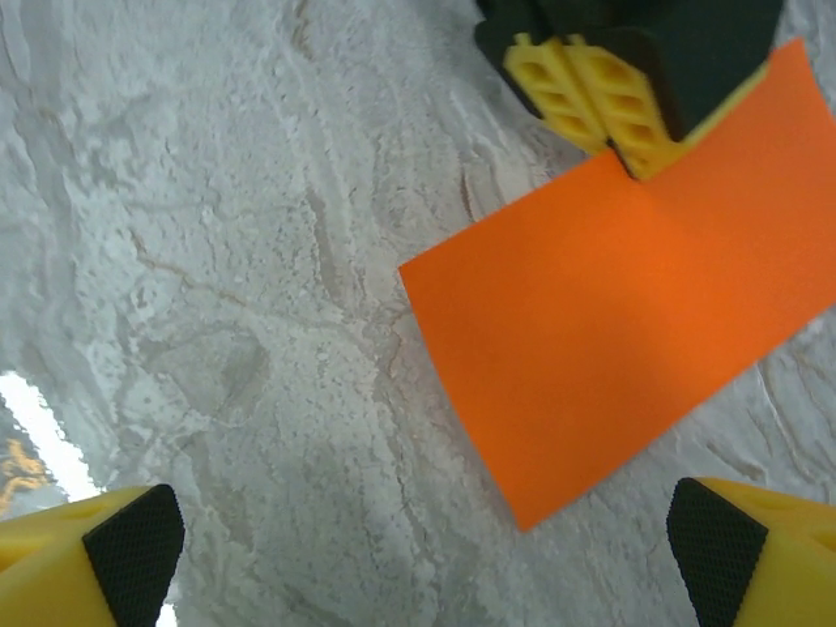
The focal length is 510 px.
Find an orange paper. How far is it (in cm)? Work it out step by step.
Pixel: (596, 307)
Endpoints: (589, 160), (719, 387)
Size in pixels = sqrt((719 - 589)^2 + (387 - 160)^2) = 262 px
Real size: about 9.5 cm
Distance = focal length * real size / size in pixels = 510 * 9.5 / 262 = 18.5 cm
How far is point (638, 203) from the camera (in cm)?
17.6
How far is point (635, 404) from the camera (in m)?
0.174
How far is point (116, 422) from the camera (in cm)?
15.2
